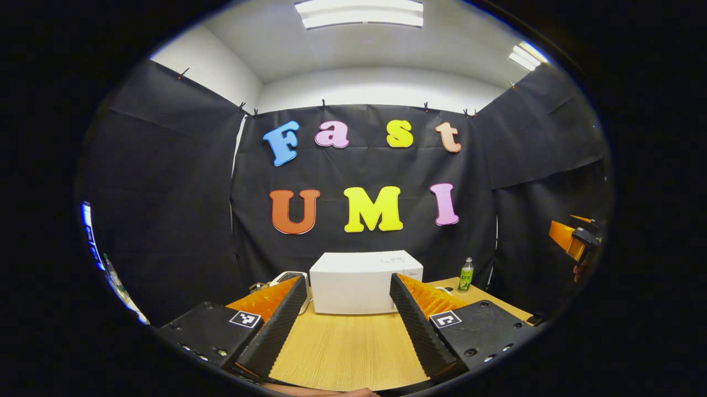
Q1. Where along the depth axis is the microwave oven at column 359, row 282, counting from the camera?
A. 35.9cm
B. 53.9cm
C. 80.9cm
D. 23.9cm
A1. B

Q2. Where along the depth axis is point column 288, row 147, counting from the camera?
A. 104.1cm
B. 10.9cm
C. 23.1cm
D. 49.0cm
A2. A

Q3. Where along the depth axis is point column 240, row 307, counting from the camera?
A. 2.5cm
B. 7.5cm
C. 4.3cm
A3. B

